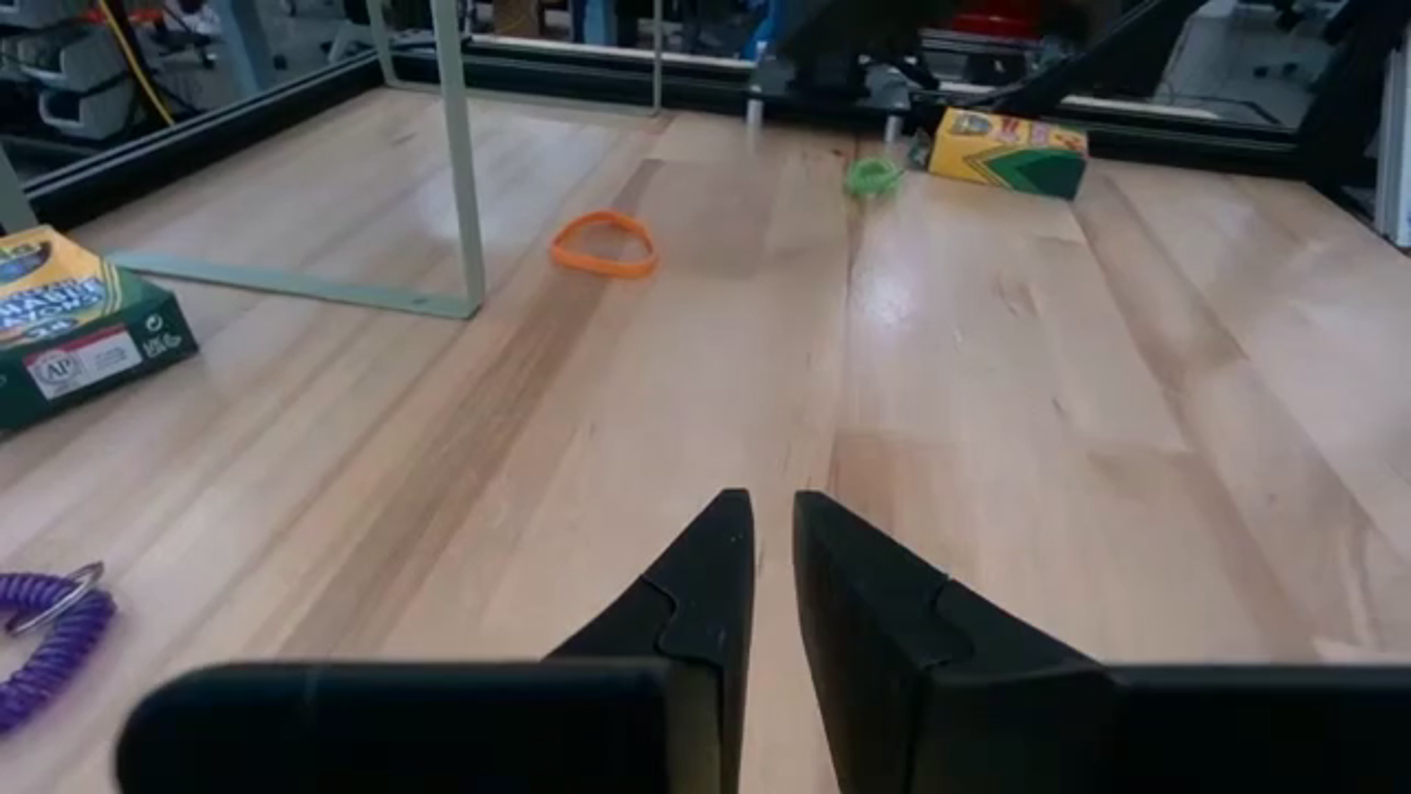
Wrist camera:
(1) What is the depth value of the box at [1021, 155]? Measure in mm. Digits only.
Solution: 463
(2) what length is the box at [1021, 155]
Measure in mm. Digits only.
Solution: 96
